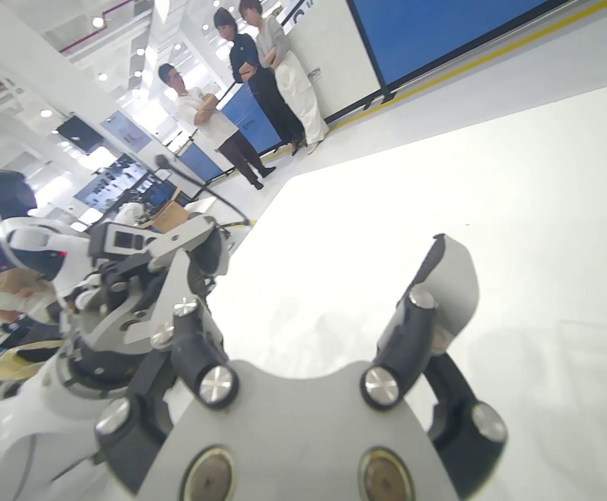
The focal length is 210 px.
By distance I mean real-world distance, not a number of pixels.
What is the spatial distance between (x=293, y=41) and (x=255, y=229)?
2441mm

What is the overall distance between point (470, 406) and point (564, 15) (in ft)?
8.439

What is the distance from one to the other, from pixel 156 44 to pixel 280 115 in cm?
339.2

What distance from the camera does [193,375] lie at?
64mm

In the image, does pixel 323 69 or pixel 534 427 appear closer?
pixel 534 427

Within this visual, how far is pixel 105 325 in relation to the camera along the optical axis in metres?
0.149

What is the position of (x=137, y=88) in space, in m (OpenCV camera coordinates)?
(-3.564, -2.854, 4.127)

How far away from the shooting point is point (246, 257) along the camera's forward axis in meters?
0.562

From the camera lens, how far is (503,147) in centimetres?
30.2

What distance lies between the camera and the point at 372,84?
2185mm

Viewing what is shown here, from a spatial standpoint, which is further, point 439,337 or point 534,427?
point 534,427

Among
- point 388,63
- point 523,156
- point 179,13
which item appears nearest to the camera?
point 523,156

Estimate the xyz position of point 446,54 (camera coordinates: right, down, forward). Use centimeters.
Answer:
(108.6, -154.0, 181.2)

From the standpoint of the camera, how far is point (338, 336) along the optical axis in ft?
0.938

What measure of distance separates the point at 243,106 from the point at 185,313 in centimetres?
348.8

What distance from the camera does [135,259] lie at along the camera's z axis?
0.501 ft

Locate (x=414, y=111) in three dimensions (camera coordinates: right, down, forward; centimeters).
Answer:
(80.6, -104.3, 179.0)

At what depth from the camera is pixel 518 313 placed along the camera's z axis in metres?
0.195

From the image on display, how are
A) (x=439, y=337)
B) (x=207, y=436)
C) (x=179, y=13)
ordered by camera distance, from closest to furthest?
1. (x=207, y=436)
2. (x=439, y=337)
3. (x=179, y=13)

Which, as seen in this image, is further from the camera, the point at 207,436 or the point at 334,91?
the point at 334,91

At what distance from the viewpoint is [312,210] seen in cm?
51.5

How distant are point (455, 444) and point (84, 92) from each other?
5.355 m

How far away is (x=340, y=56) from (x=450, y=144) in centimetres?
236.4
